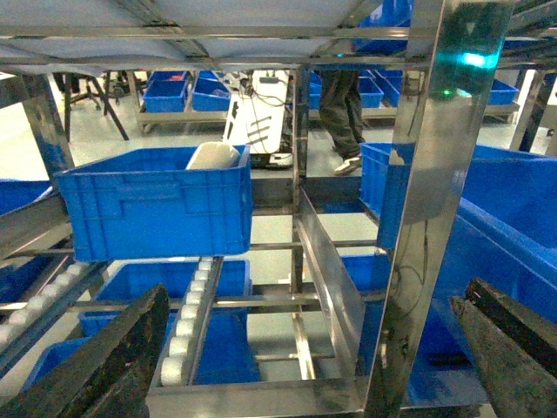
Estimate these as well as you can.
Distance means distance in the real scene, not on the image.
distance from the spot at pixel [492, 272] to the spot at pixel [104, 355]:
13.9 in
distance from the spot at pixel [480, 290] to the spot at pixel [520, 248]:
9.5 in
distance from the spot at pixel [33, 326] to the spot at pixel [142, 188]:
9.9 in
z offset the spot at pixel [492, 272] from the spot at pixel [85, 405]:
10.7 in
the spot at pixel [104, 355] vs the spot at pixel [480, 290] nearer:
The spot at pixel [104, 355]
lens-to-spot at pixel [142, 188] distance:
23.1 in
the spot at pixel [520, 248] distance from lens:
11.4 in
